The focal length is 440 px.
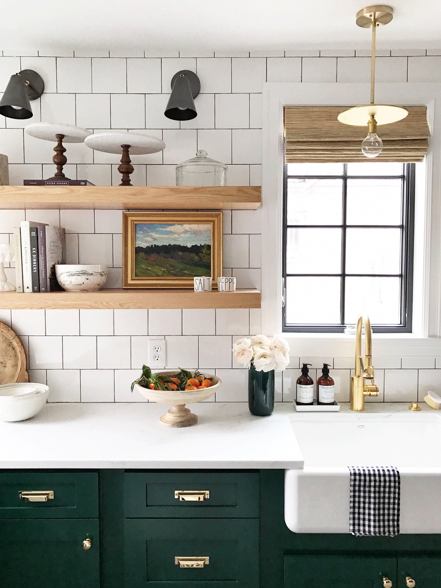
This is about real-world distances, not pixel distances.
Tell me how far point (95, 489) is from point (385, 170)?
1.80 meters

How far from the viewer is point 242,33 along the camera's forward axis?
1.75m

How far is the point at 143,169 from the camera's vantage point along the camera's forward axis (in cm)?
193

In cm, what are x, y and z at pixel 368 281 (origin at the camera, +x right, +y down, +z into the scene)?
(70, -6, 208)

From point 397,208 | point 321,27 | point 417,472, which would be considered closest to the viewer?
point 417,472

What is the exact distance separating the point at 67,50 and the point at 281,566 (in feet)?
7.18

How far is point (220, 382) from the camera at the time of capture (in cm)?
175

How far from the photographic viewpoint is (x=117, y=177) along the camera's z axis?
76.3 inches

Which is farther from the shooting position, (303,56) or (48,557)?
(303,56)

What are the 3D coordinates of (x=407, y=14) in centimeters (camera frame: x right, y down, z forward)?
(69, -103, 161)

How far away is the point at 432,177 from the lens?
193 centimetres

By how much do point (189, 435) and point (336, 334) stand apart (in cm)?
85

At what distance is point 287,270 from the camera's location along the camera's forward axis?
207 centimetres

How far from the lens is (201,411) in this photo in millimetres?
1900

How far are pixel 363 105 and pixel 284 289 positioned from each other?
2.83 feet

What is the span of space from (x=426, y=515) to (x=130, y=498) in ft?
3.14

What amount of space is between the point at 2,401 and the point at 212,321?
911mm

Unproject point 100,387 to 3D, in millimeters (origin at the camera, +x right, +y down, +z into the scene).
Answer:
(-551, 430, 2005)

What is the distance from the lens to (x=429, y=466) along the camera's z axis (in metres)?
1.76

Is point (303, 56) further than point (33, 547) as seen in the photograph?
Yes

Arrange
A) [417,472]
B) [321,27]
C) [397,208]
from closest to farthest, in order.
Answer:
[417,472] < [321,27] < [397,208]

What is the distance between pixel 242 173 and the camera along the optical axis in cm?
194
